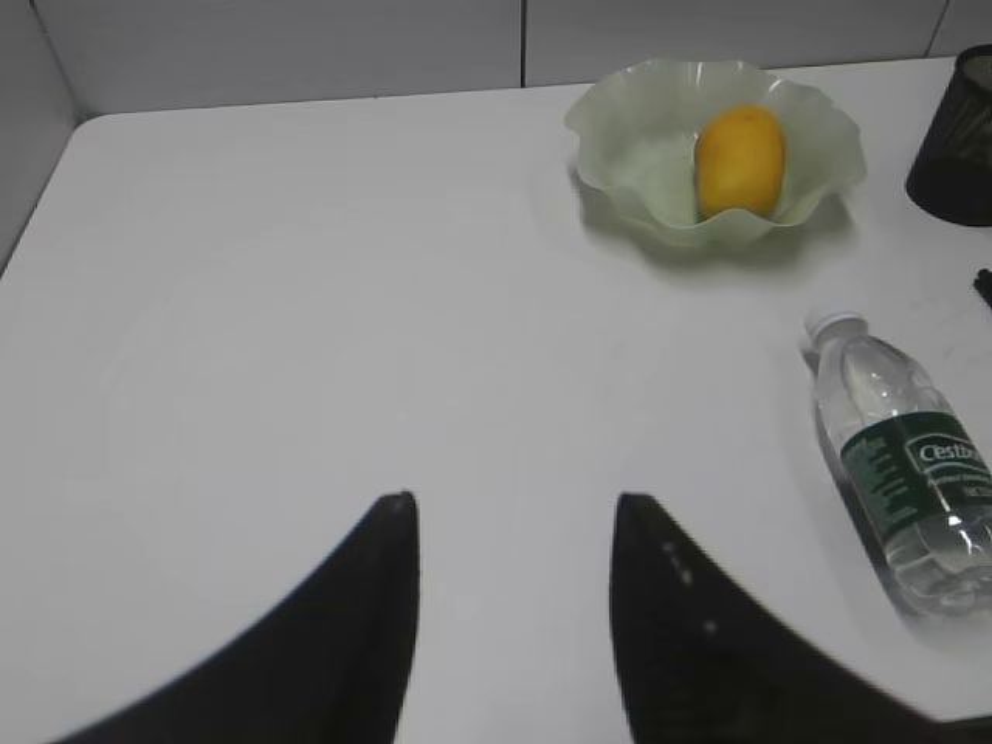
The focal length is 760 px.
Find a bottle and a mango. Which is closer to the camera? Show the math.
Bottle: pixel (921, 479), depth ≈ 35.1 cm
Mango: pixel (741, 146), depth ≈ 53.6 cm
Depths: 35.1 < 53.6
Closer to the camera: bottle
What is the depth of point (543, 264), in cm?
52.7
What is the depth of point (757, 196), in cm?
52.3
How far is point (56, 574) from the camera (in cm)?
37.4
